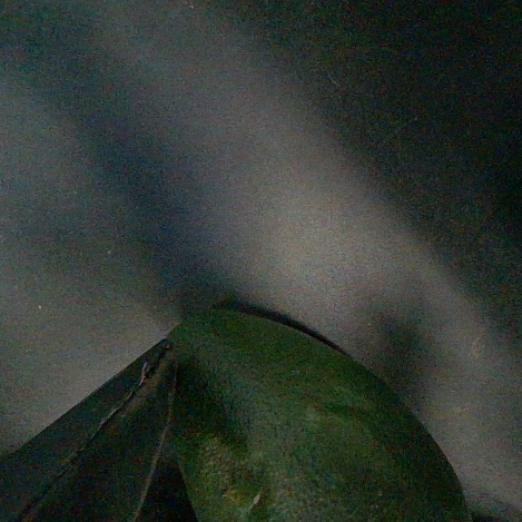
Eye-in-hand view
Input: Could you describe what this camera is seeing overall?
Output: It is a dim, grainy close-up of a rounded, dark green object with slightly bumpy skin, at the bottom of the view. A dark, angular piece touches or overlaps its left side. The background is a plain greyish surface crossed by soft, blurry shadows.
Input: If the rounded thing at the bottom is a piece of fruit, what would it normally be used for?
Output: A piece of fruit is normally used as food.
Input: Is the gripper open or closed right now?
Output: Can't tell from this view.
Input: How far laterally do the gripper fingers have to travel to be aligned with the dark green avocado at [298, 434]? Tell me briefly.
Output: Probably 12 millimetres left.
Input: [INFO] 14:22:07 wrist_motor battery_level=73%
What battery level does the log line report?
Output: The log line reports a battery level of 73%.
